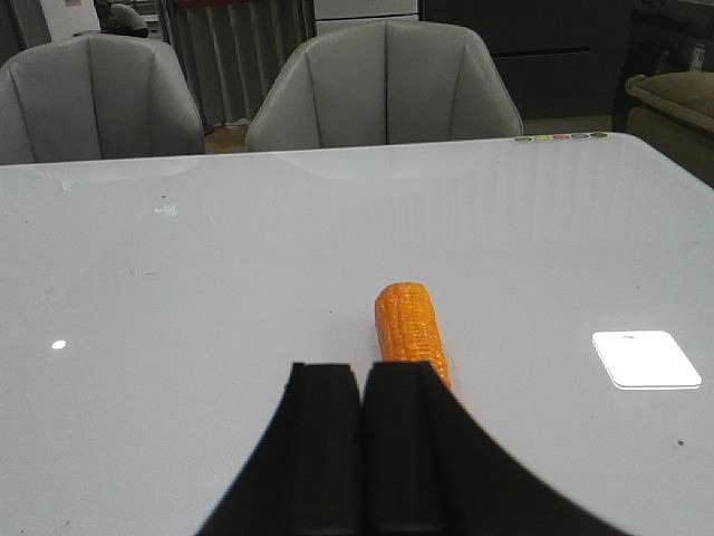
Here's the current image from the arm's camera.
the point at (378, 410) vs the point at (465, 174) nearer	the point at (378, 410)
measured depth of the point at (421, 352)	339 mm
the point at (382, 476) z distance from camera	84 mm
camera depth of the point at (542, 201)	625 mm
